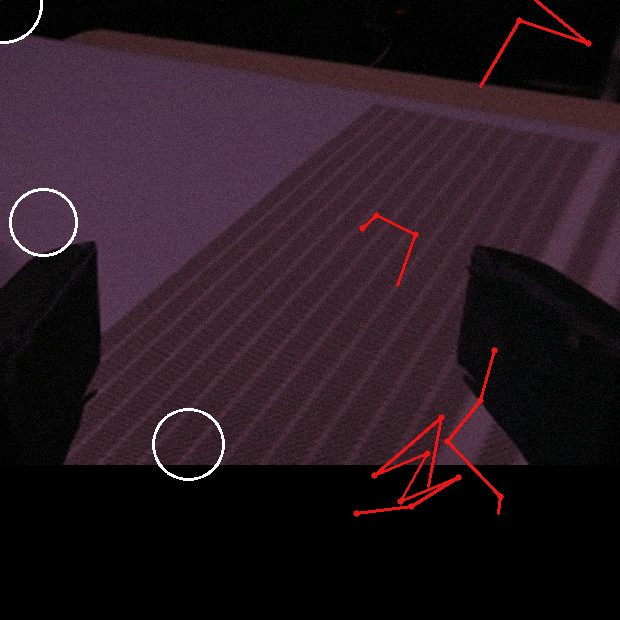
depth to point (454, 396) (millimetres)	227
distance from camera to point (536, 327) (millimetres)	84
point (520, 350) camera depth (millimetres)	87
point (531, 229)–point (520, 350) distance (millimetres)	239
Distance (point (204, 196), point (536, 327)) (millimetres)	284
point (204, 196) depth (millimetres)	348
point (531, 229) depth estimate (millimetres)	311
